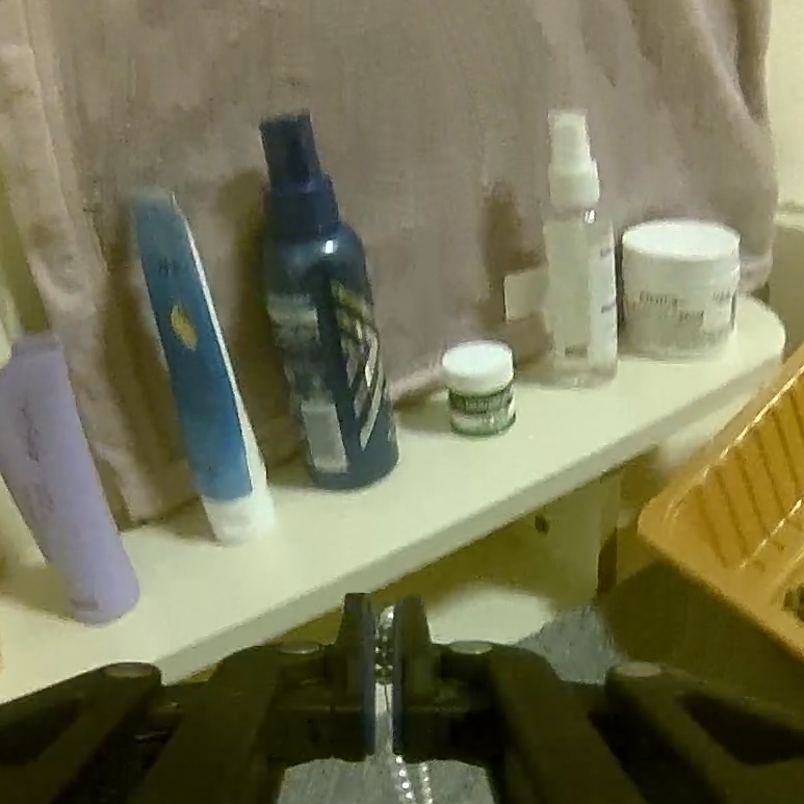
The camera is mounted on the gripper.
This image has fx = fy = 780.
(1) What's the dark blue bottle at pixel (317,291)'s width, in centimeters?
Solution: 3.8 centimeters
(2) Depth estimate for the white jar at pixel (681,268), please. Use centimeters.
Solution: 35.0 centimeters
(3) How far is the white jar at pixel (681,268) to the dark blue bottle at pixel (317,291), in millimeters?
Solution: 183 millimeters
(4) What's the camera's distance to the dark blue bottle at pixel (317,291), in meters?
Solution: 0.277 meters
